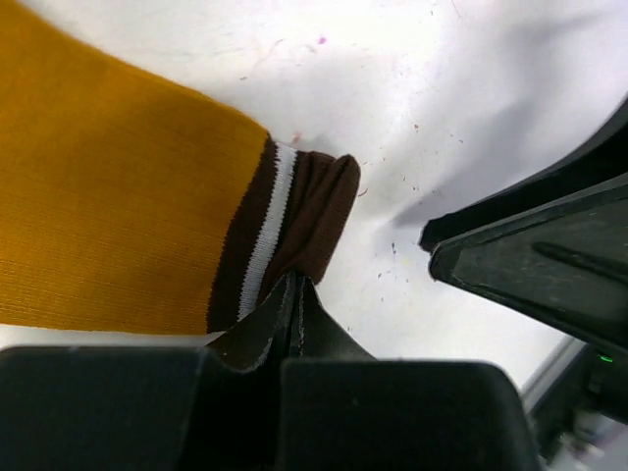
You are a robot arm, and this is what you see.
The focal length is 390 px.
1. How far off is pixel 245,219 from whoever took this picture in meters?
Close to 0.139 metres.
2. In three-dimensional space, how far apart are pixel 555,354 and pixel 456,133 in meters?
That's roughly 0.247 metres.
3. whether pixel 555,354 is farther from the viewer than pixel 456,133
yes
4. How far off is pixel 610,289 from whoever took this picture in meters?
Somewhere near 0.128 metres.
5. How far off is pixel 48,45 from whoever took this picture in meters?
About 0.104 metres.
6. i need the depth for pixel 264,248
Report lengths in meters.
Pixel 264,248 sits about 0.145 metres away.
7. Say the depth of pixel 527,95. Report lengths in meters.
Somewhere near 0.256 metres.
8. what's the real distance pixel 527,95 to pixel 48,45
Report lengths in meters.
Around 0.268 metres.
